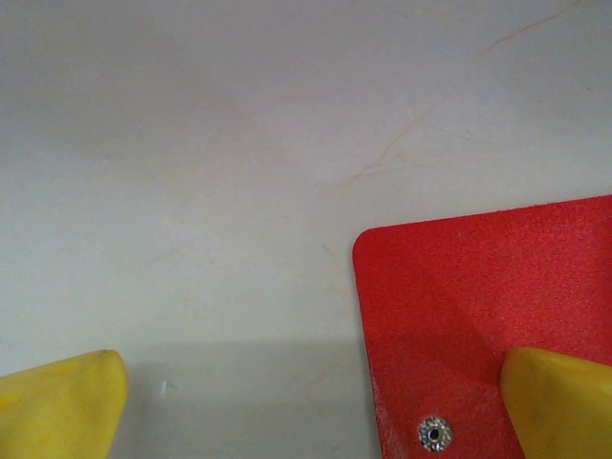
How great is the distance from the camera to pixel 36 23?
0.108 m

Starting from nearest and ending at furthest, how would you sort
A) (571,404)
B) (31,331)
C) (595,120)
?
(571,404), (595,120), (31,331)

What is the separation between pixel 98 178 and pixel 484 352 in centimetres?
11.6

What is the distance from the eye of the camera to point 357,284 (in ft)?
0.326

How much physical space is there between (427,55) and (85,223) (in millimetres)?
105

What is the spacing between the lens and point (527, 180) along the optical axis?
0.093 metres

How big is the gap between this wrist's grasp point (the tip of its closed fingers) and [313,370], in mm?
10

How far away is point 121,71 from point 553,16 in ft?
0.373

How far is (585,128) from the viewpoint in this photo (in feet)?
0.300

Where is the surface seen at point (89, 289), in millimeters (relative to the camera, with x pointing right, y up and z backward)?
(-64, -18, -110)

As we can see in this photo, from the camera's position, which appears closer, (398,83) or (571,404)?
(571,404)

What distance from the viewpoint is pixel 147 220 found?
106 millimetres

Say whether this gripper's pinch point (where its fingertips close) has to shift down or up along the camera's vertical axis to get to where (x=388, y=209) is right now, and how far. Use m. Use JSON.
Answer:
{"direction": "up", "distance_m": 0.040}

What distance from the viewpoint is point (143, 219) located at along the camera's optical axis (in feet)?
0.349

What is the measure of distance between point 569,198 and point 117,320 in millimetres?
126

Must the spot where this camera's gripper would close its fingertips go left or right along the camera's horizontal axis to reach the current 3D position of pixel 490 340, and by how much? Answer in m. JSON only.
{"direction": "right", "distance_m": 0.045}

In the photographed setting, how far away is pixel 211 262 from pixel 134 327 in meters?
0.031

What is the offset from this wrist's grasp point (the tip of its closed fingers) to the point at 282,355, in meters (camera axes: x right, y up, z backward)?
(-0.008, 0.000, -0.010)

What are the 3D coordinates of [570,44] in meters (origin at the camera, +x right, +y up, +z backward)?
(0.064, 0.045, -0.091)

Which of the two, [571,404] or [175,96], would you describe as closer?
[571,404]

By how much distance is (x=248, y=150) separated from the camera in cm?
10.2

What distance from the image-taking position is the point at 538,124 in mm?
93

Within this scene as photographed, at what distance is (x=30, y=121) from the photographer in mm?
110

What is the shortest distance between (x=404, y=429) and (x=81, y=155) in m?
0.118

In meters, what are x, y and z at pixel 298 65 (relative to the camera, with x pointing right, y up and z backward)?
(-0.002, 0.043, -0.099)

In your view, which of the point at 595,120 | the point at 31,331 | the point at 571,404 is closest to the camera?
the point at 571,404

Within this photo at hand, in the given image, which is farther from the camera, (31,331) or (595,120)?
(31,331)
